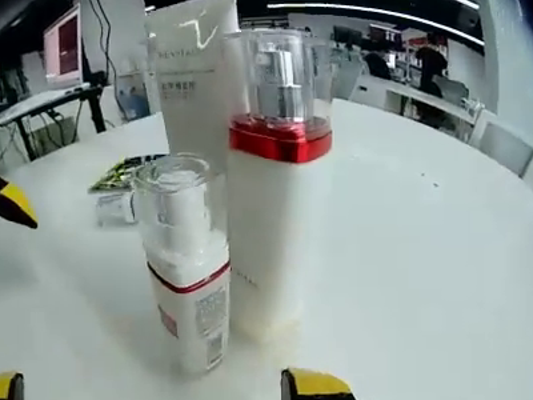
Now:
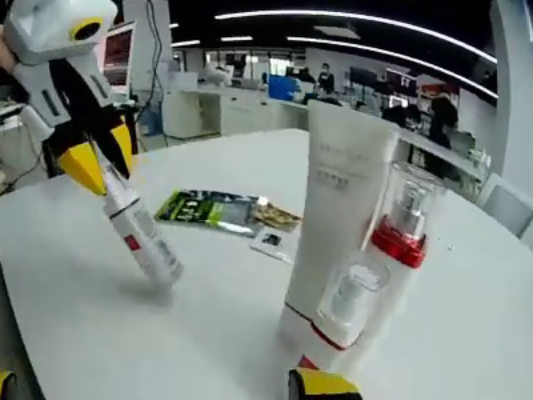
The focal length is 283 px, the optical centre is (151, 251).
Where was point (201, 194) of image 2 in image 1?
[144, 159]
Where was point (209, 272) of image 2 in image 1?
[130, 233]
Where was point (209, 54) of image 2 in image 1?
hidden
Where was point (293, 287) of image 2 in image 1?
hidden
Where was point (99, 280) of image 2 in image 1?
[25, 255]
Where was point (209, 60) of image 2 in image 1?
hidden
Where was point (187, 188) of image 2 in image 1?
[132, 156]
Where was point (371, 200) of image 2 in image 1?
[222, 93]
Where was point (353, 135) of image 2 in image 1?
[185, 28]
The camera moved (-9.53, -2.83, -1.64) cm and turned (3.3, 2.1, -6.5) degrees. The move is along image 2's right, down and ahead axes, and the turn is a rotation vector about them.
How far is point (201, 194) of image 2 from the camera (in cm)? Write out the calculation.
Same point in image 1: (144, 159)
Lens distortion: small
Without the rotation = (144, 159) rotated by (-3.3, -2.1, 6.5) degrees = (143, 176)
Shift in x = 143 − 201 = -58 px
Pixels from centre = 143 − 151 = -8 px
Depth = (focal length × move right − pixels from centre × move ahead) ÷ shift = (283 × (-9.53) − (-8) × (-1.64)) ÷ (-58) = (-2696.99 − 13.12) ÷ (-58) = -2710.11 ÷ (-58) = 46.7 cm
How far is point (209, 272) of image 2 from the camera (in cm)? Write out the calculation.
Same point in image 1: (130, 233)
Lens distortion: small
Without the rotation = (130, 233) rotated by (-3.3, -2.1, 6.5) degrees = (121, 246)
Shift in x = 121 − 209 = -88 px
Pixels from centre = 121 − 151 = -30 px
Depth = (focal length × move right − pixels from centre × move ahead) ÷ shift = (283 × (-9.53) − (-30) × (-1.64)) ÷ (-88) = (-2696.99 − 49.2) ÷ (-88) = -2746.19 ÷ (-88) = 31.2 cm
